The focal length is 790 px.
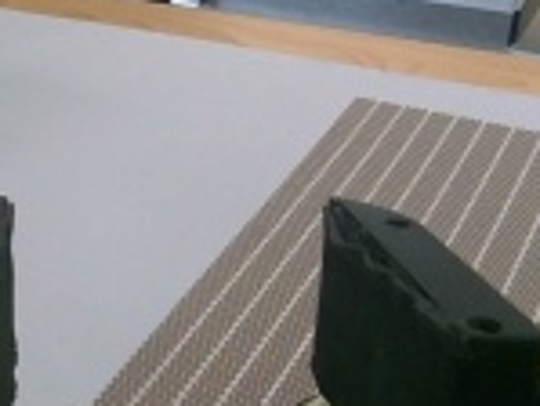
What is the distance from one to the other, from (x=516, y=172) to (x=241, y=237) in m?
0.124

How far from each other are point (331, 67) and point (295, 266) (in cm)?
16.8

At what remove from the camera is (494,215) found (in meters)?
0.343

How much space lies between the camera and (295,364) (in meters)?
0.278

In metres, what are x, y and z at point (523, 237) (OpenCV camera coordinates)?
(0.095, 0.014, 0.332)

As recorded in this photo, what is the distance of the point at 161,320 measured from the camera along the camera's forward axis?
29.4cm

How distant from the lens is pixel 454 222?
0.341 metres

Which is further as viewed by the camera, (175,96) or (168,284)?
(175,96)

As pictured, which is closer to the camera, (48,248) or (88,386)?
(88,386)

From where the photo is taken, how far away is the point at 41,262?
1.054ft

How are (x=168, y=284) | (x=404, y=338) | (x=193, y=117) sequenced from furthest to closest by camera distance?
(x=193, y=117), (x=168, y=284), (x=404, y=338)

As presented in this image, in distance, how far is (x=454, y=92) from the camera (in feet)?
1.394

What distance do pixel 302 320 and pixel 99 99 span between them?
0.656 ft

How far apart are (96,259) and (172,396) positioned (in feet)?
0.268

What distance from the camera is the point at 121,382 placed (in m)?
0.270

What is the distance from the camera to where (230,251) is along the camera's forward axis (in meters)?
0.326

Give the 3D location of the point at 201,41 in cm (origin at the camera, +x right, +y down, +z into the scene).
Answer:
(-4.3, -9.9, 48.6)

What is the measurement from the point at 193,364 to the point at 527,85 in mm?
281

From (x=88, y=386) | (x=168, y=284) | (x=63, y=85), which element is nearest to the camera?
(x=88, y=386)

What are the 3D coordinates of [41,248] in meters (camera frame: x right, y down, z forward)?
(-0.098, 0.020, 0.328)

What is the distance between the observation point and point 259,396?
26.6 cm

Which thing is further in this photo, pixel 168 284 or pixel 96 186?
pixel 96 186

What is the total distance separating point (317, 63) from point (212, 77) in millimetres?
59
